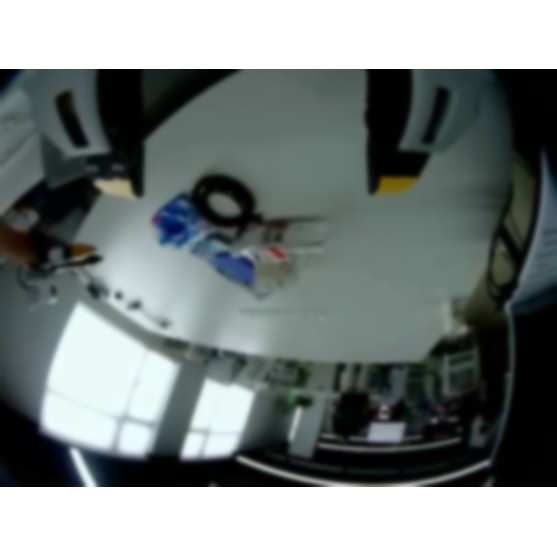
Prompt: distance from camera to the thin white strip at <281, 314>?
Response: 64.6 cm.

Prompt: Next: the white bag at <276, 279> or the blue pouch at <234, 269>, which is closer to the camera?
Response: The white bag.

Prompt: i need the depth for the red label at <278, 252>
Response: 32.3 cm.

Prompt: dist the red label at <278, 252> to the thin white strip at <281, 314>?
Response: 36.0 cm.

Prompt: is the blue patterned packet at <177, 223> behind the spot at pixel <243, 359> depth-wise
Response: No.

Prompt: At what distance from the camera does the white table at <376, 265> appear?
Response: 37.3 cm.

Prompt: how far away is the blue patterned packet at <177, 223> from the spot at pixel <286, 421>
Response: 694.9 cm.

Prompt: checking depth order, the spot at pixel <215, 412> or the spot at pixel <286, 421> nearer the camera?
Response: The spot at pixel <215, 412>.

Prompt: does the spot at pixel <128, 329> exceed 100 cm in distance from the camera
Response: Yes.

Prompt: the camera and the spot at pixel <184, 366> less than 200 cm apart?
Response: No.

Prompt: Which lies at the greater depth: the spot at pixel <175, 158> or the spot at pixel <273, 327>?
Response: The spot at pixel <273, 327>.

